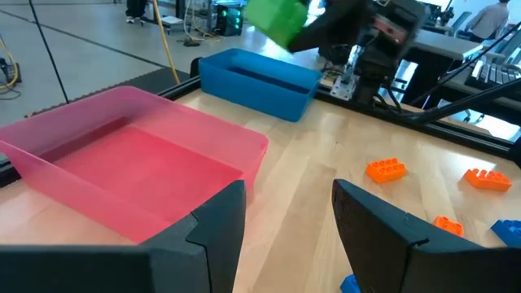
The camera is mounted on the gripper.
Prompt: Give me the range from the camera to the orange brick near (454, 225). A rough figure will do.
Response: ~35 centimetres

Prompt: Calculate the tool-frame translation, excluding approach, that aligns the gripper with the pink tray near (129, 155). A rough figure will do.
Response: left 21 centimetres, down 8 centimetres

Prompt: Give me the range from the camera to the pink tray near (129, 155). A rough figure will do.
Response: ~38 centimetres

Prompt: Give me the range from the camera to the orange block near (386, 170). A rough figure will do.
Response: ~44 centimetres

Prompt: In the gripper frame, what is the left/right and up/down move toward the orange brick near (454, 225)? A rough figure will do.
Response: right 24 centimetres, down 16 centimetres

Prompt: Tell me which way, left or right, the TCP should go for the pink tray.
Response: left

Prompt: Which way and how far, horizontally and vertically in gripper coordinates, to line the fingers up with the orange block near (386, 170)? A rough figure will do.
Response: right 19 centimetres, down 13 centimetres

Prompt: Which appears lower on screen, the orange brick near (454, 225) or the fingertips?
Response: the orange brick near (454, 225)

